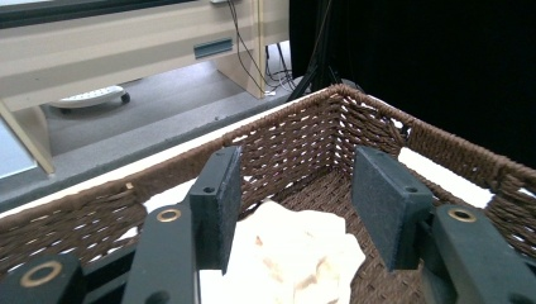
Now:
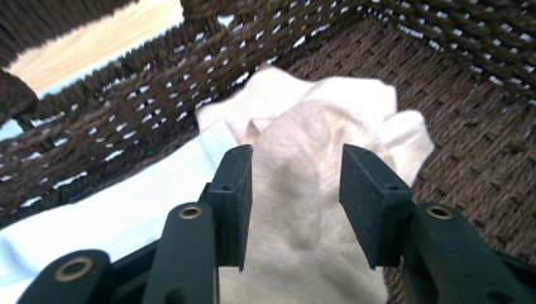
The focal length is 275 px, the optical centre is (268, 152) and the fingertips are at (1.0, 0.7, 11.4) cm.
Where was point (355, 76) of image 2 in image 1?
[322, 210]
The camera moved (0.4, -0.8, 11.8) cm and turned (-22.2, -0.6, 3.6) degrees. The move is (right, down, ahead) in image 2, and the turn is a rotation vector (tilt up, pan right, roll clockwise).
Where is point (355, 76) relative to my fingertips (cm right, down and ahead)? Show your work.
Same point in image 1: (322, 210)
Lens distortion: small
Without the rotation = (322, 210) rotated by (22.2, 0.6, -3.6) degrees = (325, 99)
Shift in x = 325 - 355 = -30 px
Pixels from centre = 325 - 268 = 57 px
Depth = (focal length * move right - pixels from centre * move ahead) / shift = (275 * 0.4 - 57 * 11.8) / (-30) = (110 - 672.6) / (-30) = -562.6 / (-30) = 18.8 cm
Right of the camera = (x - centre x) * depth / focal length = (355 - 268) * 18.8 / 275 = 5.9 cm
Down from the camera = (y - centre y) * depth / focal length = (76 - 152) * 18.8 / 275 = -5.2 cm
Offset = (right, down, depth) - fingertips = (5.9, -5.2, 18.8) - (1.0, 0.7, 11.4) = (4.9, -5.9, 7.4) cm
Between the fingers? no
